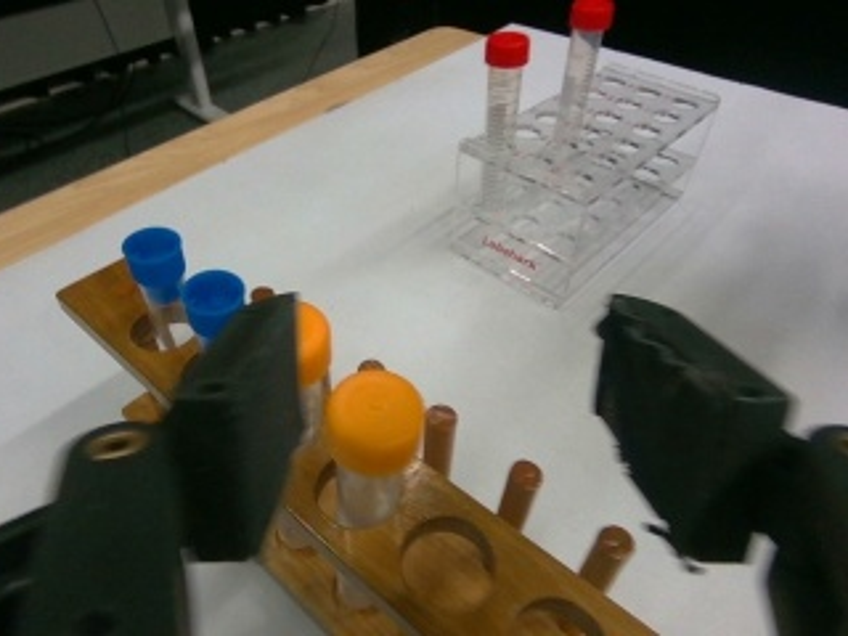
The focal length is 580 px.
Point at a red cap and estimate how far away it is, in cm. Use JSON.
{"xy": [507, 43], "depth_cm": 26.8}
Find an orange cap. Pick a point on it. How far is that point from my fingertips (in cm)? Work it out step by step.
Where the fingertips would meet: at (446, 356), depth ≈ 11.4 cm
Orange cap: at (374, 406), depth ≈ 11.9 cm
Ahead = object depth - fingertip depth = 11.9 - 11.4 = 0.5 cm
Right of the fingertips ≈ -1.4 cm
Down from the fingertips ≈ 1.1 cm
Distance = sqrt(ahead^2 + right^2 + down^2) = sqrt(0.5^2 + (-1.4)^2 + 1.1^2) = 1.8 cm
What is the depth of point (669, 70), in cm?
55.3
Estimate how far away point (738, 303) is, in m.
0.32
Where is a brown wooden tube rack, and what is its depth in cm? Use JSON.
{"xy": [457, 576], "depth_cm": 14.1}
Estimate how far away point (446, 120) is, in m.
0.48
